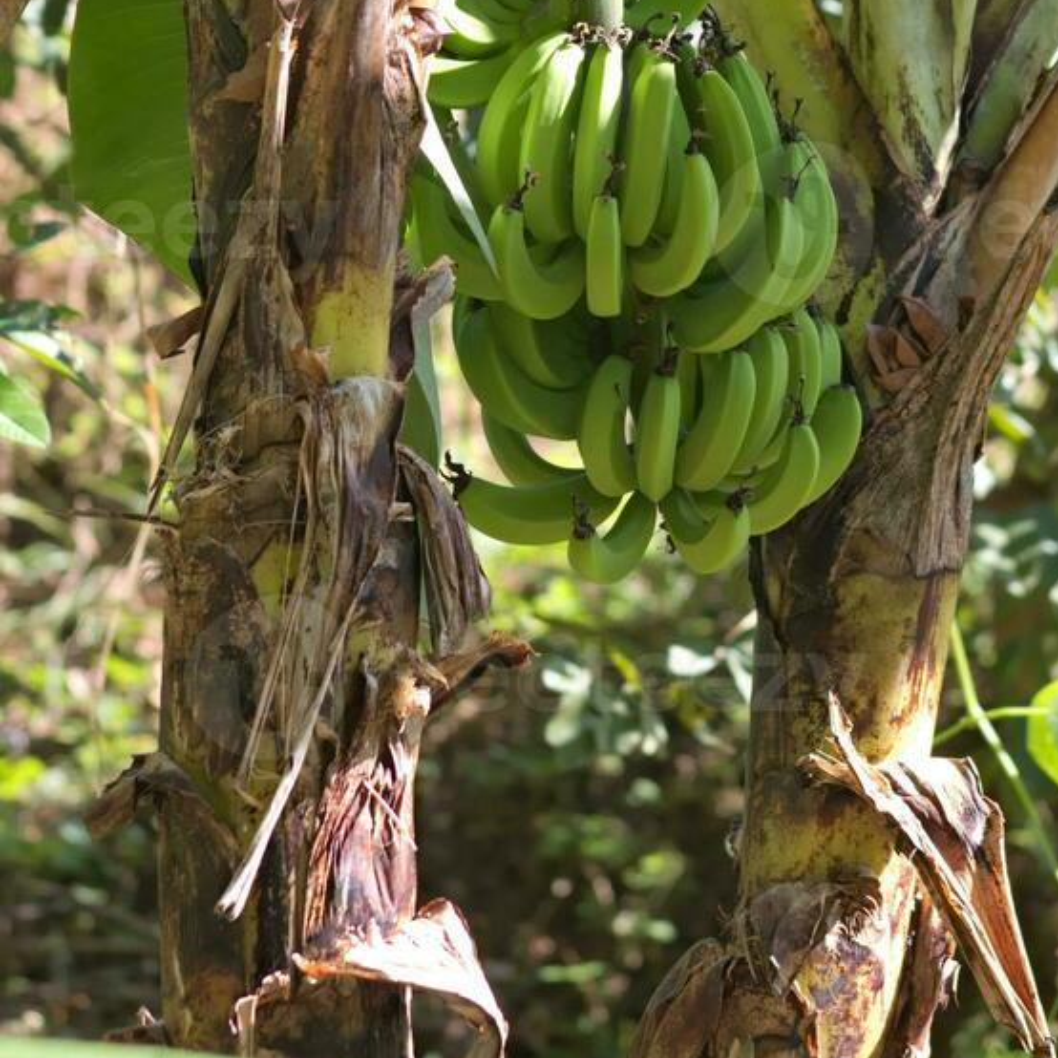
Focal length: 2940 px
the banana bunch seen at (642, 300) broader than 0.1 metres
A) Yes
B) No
A) Yes
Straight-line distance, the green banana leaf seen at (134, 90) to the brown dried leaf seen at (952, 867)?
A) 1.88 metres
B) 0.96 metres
B) 0.96 metres
